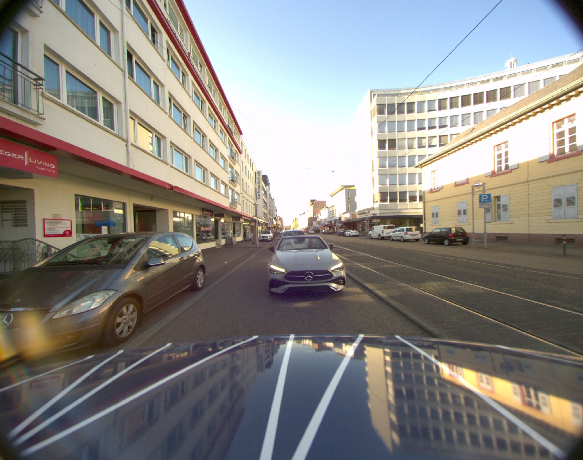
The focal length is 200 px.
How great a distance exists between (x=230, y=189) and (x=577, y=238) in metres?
27.6

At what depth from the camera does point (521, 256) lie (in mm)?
10783

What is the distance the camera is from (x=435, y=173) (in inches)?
915

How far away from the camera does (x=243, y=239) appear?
2964cm

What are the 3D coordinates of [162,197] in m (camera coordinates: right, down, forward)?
(-6.11, -1.66, 9.61)

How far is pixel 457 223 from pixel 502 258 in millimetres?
11672

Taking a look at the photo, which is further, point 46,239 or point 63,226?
point 63,226

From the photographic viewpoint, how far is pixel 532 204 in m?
13.8

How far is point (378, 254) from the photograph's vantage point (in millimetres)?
11949

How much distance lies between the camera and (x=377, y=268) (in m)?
7.94

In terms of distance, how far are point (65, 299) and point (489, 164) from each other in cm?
2427

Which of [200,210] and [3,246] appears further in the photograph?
[200,210]

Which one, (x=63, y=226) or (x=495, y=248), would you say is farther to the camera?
(x=495, y=248)

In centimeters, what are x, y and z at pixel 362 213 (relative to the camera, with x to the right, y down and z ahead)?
(1549, -427, 4569)

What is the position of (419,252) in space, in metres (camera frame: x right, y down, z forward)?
(7.83, 1.25, 12.66)

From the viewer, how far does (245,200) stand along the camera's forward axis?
31915 mm

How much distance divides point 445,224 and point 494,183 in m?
5.98

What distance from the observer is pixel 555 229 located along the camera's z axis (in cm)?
1263

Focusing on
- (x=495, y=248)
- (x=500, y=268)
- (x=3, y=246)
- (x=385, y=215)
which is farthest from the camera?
(x=385, y=215)

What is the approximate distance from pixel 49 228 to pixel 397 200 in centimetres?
4143

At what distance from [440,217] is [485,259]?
1422cm

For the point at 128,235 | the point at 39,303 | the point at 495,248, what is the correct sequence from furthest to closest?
1. the point at 495,248
2. the point at 128,235
3. the point at 39,303

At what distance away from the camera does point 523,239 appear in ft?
47.1
